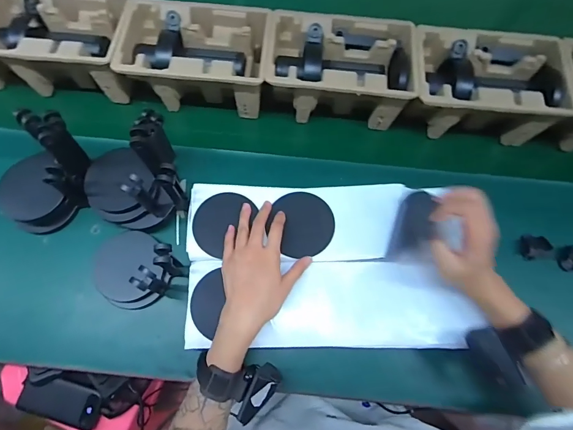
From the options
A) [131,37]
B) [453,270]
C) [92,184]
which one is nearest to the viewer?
[453,270]

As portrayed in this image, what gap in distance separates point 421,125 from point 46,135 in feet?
1.838

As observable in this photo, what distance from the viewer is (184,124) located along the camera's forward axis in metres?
0.636

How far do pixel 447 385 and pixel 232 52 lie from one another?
0.577 m

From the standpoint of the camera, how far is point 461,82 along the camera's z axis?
553mm

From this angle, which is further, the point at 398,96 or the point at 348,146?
the point at 348,146

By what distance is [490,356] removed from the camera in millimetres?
411

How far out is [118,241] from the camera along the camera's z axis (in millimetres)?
501

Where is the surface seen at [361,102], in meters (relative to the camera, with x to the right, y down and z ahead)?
(0.125, -0.189, 0.600)

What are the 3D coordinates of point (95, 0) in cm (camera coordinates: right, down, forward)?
(-30.8, -34.5, 55.4)

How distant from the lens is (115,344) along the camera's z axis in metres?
0.468

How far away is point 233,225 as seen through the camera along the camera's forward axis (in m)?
0.479

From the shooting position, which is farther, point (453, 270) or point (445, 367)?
point (445, 367)

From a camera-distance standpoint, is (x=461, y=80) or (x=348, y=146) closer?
(x=461, y=80)

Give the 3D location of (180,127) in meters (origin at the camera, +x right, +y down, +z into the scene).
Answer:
(-0.195, -0.160, 0.636)

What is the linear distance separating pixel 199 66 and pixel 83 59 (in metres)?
0.168

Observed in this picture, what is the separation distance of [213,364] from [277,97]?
450mm

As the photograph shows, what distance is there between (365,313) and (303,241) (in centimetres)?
14.2

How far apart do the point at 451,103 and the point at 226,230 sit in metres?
0.369

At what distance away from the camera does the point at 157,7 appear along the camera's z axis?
54.6cm

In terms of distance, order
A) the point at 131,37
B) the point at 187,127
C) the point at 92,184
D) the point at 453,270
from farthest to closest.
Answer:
the point at 187,127 > the point at 131,37 > the point at 92,184 > the point at 453,270

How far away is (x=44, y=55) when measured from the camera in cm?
50.0

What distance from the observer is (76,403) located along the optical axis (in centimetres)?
64.7
